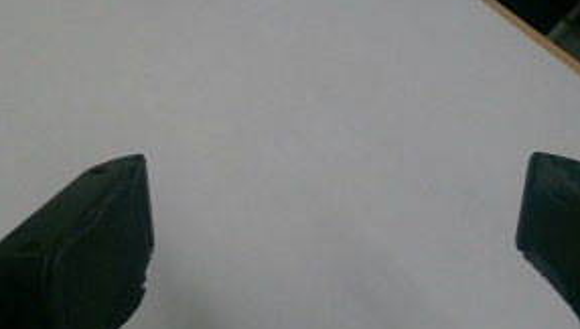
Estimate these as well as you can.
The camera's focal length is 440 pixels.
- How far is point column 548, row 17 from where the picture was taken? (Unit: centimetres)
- The depth is 144.6 cm.
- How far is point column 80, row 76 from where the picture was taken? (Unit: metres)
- 0.180 m.
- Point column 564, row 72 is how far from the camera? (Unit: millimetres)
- Point column 564, row 72 sits about 370 mm away.
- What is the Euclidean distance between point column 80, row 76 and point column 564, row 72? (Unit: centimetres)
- It's about 37.7 cm.
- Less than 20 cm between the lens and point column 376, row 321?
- Yep
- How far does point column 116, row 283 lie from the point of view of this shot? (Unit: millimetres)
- Its depth is about 79 mm.
